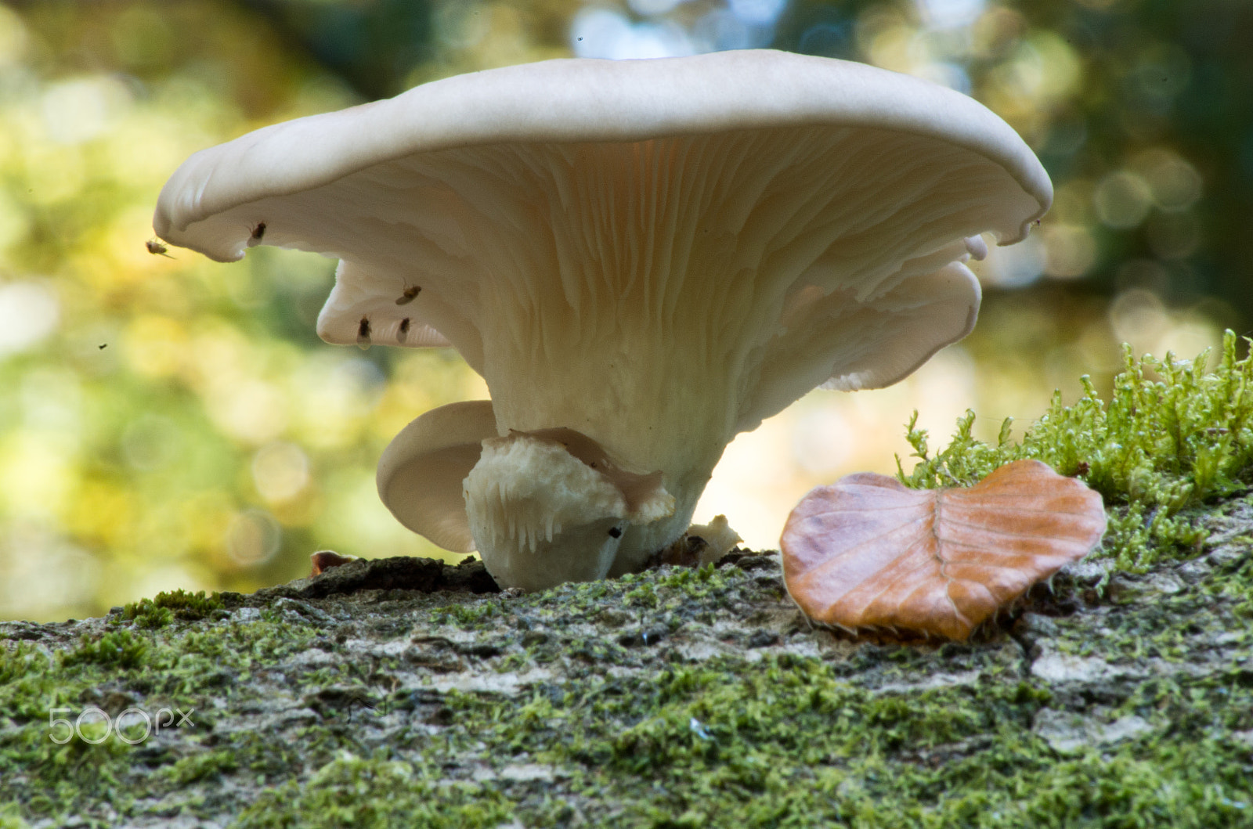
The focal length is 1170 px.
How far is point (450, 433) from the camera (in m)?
0.211
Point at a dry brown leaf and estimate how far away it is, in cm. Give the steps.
Position in the image: (933, 546)
Opposite edges: (783, 571), (1104, 519)
Apparent size = √((1104 − 783)² + (571 − 519)²) = 325 px
True size ≈ 3.7 cm
Distance from the camera = focal length × true size ÷ apparent size = 1170 × 3.7 ÷ 325 = 13.3 cm
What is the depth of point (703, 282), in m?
0.179
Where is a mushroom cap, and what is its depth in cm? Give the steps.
Position in the image: (637, 238)
Opposite edges: (167, 238), (1025, 232)
Apparent size = √((1025 − 167)² + (238 − 232)²) = 858 px
True size ≈ 13.0 cm
Distance from the camera = focal length × true size ÷ apparent size = 1170 × 13.0 ÷ 858 = 17.7 cm
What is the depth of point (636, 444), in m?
0.180
